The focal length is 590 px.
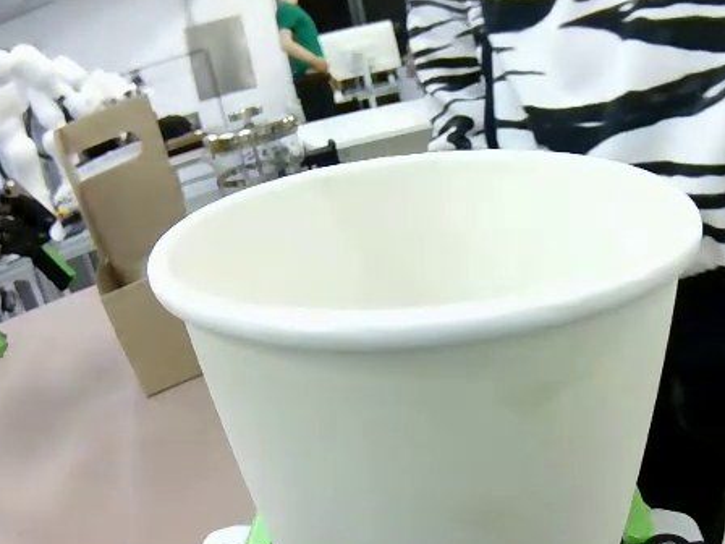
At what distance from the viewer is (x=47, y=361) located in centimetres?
57.0

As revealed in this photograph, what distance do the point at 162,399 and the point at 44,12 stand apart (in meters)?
6.11

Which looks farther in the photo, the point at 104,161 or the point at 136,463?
the point at 104,161

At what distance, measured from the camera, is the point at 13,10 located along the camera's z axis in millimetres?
4832

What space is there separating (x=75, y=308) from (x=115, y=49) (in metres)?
5.54

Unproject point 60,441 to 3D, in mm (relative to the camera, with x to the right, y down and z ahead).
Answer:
(-242, 128, 412)

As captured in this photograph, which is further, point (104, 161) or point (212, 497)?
point (104, 161)

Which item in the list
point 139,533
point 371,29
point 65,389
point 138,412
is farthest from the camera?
point 371,29

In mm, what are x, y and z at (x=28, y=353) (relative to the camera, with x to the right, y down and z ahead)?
(-394, 87, 611)

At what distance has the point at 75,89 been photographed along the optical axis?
200.8cm

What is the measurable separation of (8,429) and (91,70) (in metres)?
5.82

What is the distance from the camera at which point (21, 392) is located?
1.689 feet

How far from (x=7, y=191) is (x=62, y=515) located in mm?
255

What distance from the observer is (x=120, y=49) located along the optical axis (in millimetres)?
5313

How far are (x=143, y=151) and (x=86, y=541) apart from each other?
31.6cm

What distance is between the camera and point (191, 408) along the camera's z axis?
41.6 centimetres

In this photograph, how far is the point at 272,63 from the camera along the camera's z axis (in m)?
5.79

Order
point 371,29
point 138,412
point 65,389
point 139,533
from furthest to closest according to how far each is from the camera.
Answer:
point 371,29 → point 65,389 → point 138,412 → point 139,533

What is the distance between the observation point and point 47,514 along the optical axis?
1.081ft

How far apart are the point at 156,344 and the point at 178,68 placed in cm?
577.3

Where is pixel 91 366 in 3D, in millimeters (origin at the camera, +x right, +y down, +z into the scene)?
(-267, 88, 532)

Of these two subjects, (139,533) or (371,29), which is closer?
(139,533)

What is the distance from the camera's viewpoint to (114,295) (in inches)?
16.41
